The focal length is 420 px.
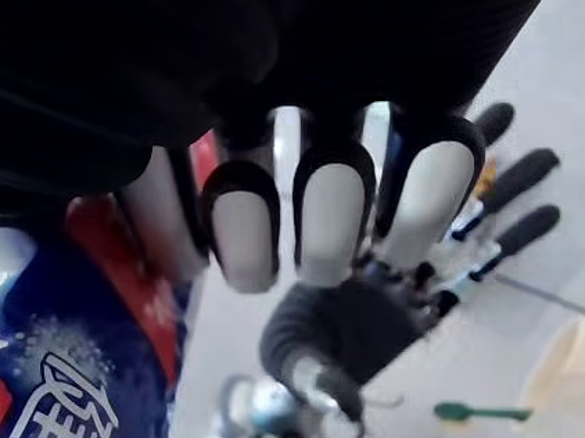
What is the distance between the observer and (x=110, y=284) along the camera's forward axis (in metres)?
0.10

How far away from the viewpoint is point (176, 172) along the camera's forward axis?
0.316ft

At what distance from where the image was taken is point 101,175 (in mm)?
66

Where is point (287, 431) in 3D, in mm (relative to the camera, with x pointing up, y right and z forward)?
(-164, -4, 305)

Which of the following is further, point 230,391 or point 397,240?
point 230,391

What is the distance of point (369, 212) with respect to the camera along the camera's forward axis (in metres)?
0.10

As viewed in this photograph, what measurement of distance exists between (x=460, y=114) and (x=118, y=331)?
0.286ft

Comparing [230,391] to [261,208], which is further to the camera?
[230,391]

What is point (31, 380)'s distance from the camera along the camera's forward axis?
68 mm

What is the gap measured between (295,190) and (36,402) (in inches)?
2.63

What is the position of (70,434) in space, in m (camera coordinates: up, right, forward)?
(-0.037, -0.038, 0.067)

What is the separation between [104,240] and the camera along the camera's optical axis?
3.94 inches

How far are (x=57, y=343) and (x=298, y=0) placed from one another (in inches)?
2.79

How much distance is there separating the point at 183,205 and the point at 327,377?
0.20 meters

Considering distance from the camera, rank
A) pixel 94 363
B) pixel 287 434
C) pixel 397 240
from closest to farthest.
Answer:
pixel 94 363, pixel 397 240, pixel 287 434

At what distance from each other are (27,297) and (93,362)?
18 mm

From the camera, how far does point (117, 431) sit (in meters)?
0.08

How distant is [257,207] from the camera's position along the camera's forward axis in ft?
0.31

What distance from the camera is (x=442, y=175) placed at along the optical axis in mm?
94

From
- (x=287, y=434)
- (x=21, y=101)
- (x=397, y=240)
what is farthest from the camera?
(x=287, y=434)

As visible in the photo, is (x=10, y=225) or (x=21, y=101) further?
(x=10, y=225)

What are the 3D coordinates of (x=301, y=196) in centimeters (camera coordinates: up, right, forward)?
(0.5, 0.2, 9.9)
